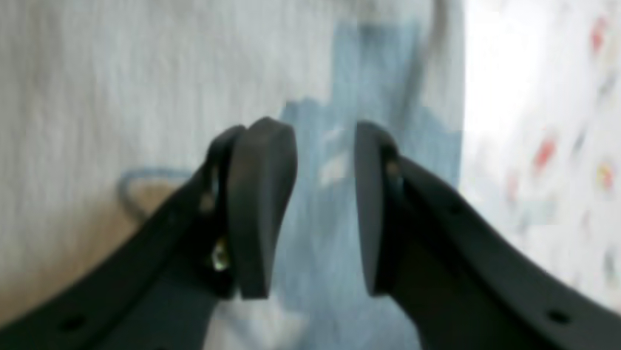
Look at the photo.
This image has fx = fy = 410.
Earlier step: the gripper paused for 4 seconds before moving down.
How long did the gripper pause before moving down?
4 seconds

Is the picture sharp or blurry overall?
Blurry and out of focus

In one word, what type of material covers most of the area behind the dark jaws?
Fabric

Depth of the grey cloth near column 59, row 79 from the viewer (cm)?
Estimated at 16.3 centimetres.

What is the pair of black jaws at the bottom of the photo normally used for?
They are used to grip and pick up objects.

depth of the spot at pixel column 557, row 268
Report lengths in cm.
I'd say 19.3 centimetres.

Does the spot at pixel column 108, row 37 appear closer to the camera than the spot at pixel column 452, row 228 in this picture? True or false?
false

